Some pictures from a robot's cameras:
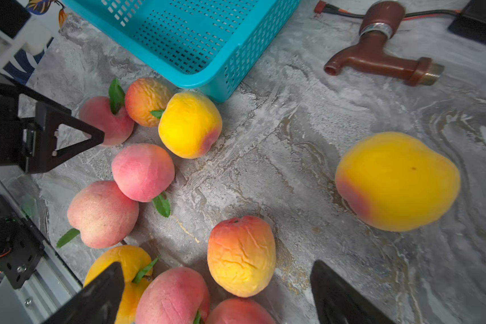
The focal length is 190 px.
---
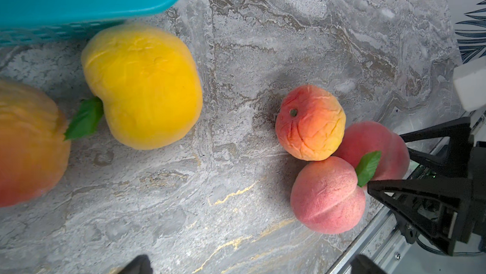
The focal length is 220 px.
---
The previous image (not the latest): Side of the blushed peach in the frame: left.
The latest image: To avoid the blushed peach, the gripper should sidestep left.
